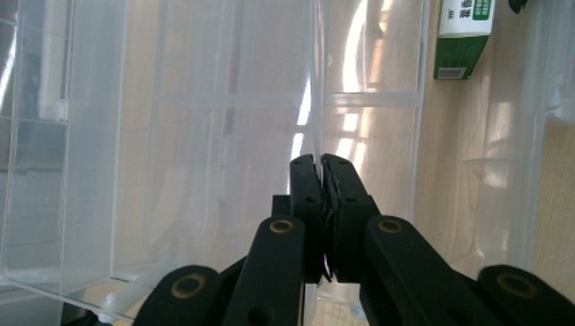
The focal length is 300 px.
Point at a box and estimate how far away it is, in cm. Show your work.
Location: (465, 21)
Endpoints: (439, 36), (486, 42)
Size in pixels = √((486 − 439)² + (42 − 36)²) = 47 px
Actual size ≈ 2.8 cm
Depth = focal length × actual size ÷ size in pixels = 300 × 2.8 ÷ 47 = 17.9 cm
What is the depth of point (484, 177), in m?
0.24
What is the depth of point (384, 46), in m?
0.28
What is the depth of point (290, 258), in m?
0.06
